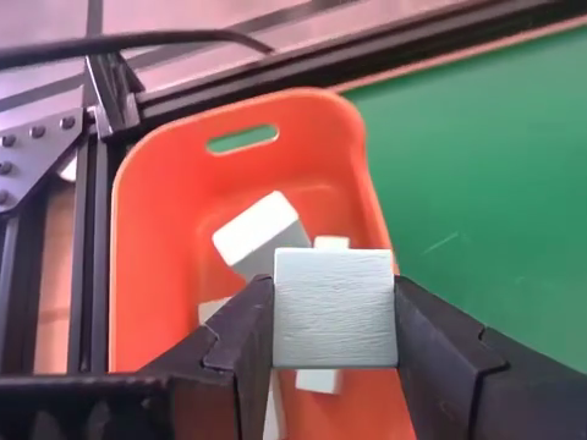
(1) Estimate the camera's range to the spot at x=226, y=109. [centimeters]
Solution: 16.6 centimeters
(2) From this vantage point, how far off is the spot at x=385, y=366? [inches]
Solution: 3.6 inches
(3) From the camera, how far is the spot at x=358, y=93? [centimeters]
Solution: 23.2 centimeters
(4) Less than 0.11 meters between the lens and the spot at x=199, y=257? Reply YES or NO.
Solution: NO
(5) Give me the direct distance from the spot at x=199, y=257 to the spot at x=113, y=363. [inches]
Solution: 2.9 inches
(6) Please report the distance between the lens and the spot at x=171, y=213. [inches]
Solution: 7.2 inches
